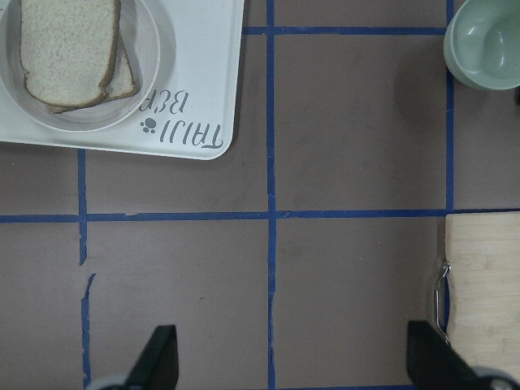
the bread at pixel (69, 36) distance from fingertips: 42.8 cm.
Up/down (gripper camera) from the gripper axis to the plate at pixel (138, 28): Up.
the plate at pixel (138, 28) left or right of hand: Left.
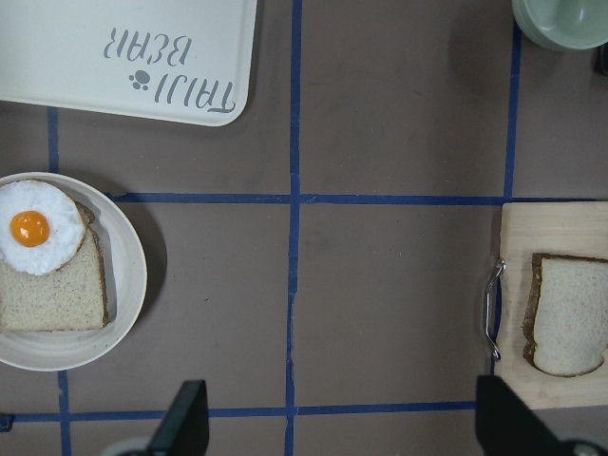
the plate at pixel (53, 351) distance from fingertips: 40.8 cm.
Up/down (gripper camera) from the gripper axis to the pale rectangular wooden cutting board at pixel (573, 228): Up.
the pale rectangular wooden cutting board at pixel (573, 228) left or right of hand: Right.
